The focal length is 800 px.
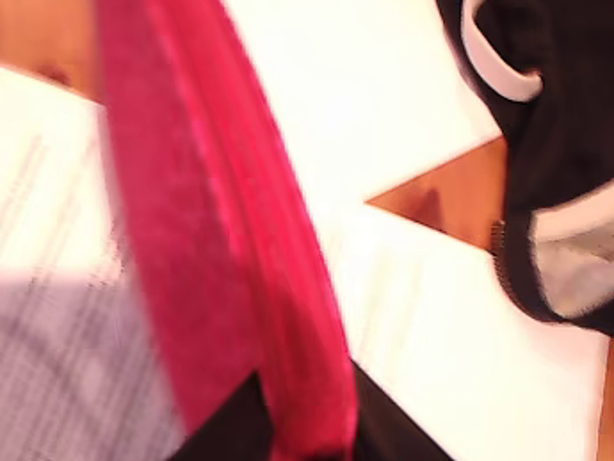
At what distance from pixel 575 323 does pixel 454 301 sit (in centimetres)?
5.4

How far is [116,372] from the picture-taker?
31.1 cm

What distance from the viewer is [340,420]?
103 mm

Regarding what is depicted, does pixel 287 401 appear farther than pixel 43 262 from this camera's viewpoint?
No

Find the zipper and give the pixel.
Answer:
[223,189]

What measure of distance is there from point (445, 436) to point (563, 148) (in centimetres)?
14.4

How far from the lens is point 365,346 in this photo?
1.124 feet

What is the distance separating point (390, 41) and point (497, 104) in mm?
60

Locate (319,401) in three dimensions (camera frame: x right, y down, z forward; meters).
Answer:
(0.002, 0.022, 0.104)

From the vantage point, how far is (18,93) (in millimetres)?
331

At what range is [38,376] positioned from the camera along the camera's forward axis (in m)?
0.302

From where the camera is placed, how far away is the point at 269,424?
104 mm

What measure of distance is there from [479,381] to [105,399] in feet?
0.519

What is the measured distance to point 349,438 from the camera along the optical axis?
0.102m

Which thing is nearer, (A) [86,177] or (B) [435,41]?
(A) [86,177]

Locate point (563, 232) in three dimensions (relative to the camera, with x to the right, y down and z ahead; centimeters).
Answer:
(11.9, 0.1, 37.5)

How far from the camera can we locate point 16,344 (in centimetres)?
30.3

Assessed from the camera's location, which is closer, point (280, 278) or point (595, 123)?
point (280, 278)
